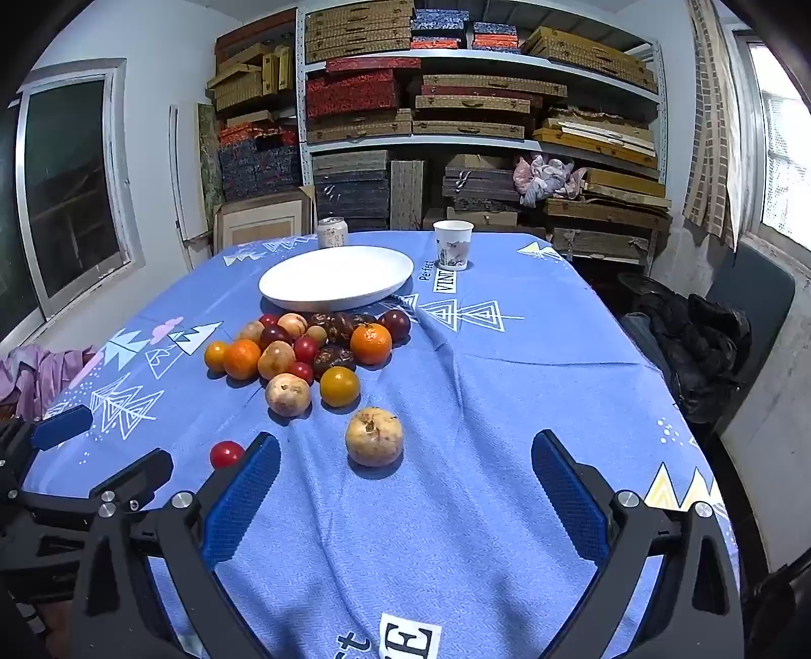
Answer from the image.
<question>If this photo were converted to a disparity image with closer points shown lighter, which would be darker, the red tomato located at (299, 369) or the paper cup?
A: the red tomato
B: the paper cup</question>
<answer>B</answer>
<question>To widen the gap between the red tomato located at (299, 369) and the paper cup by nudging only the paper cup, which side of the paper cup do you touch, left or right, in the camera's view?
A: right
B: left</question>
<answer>B</answer>
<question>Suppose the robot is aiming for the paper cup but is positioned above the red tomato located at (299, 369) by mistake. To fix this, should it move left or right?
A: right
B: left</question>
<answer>A</answer>
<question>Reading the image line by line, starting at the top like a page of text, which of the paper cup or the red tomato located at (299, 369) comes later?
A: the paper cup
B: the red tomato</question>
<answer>B</answer>
